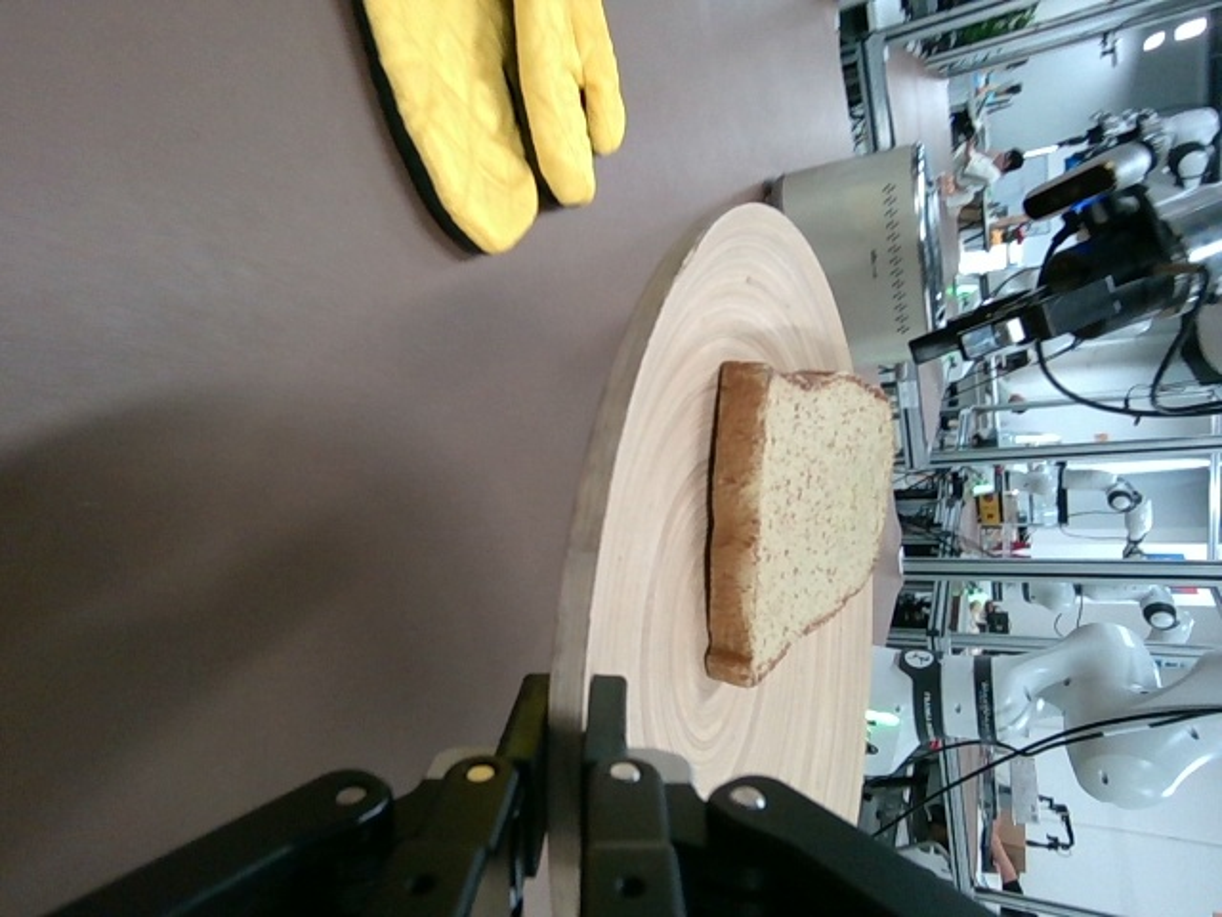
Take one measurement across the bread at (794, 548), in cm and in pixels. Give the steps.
Real size: about 10.4 cm
Edge pixels: (785, 652), (810, 373)
Size in pixels = sqrt((810 - 785)^2 + (652 - 373)^2) = 280 px
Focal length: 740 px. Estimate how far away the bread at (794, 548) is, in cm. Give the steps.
Depth = focal length * real size / size in pixels = 740 * 10.4 / 280 = 27.5 cm
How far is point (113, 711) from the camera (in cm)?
23.6
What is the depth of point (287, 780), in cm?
28.9
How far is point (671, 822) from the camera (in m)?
0.112
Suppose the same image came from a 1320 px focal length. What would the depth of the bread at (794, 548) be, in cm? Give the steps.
Depth = focal length * real size / size in pixels = 1320 * 10.4 / 280 = 49.0 cm
